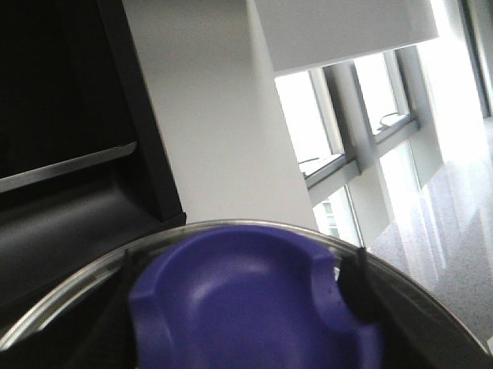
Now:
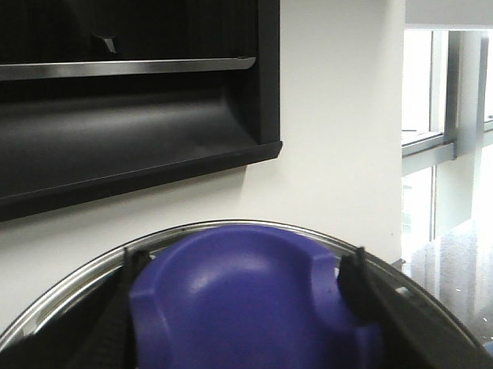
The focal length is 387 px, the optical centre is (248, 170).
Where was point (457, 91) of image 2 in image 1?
[344, 115]
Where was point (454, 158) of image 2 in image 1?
[360, 173]
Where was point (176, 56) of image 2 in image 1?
[53, 159]
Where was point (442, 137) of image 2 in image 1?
[345, 157]
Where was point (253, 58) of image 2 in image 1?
[135, 143]
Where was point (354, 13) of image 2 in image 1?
[226, 77]
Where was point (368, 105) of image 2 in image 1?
[263, 152]
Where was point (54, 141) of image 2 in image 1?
out of view
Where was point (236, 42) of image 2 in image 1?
[114, 131]
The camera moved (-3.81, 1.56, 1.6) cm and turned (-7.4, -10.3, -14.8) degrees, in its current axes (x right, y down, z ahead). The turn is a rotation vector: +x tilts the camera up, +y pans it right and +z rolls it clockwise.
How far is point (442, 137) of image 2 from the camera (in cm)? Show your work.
In image 1: (345, 157)
Lens distortion: small
With the camera's turn undone = (345, 157) rotated by (7.4, 10.3, 14.8) degrees = (431, 141)
Parallax in x = 431 - 442 = -11 px
Pixels from centre = 431 - 248 = 183 px
Depth = (focal length * move right - pixels from centre * move ahead) / parallax = (387 * (-3.81) - 183 * 1.6) / (-11) = (-1474.47 - 292.8) / (-11) = -1767.27 / (-11) = 160.7 cm
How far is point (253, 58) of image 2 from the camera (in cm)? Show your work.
In image 1: (135, 143)
Lens distortion: small
With the camera's turn undone = (135, 143) rotated by (7.4, 10.3, 14.8) degrees = (222, 75)
Parallax in x = 222 - 253 = -31 px
Pixels from centre = 222 - 248 = -26 px
Depth = (focal length * move right - pixels from centre * move ahead) / parallax = (387 * (-3.81) - (-26) * 1.6) / (-31) = (-1474.47 - (-41.6)) / (-31) = -1432.87 / (-31) = 46.2 cm
